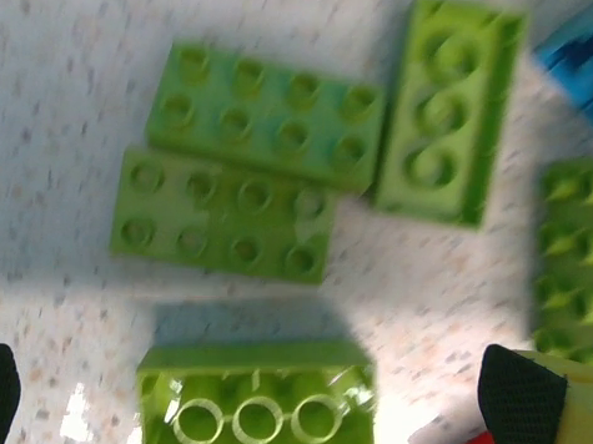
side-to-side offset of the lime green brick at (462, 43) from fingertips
6.1 cm right

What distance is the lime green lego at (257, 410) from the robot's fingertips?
Approximately 5.0 cm

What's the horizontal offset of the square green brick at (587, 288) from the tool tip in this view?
9.1 cm right

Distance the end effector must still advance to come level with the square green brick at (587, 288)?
Approximately 3.8 cm

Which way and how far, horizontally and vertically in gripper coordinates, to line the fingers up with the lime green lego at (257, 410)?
0.3 cm right; 4.3 cm down

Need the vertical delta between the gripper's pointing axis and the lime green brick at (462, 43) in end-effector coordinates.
4.9 cm up

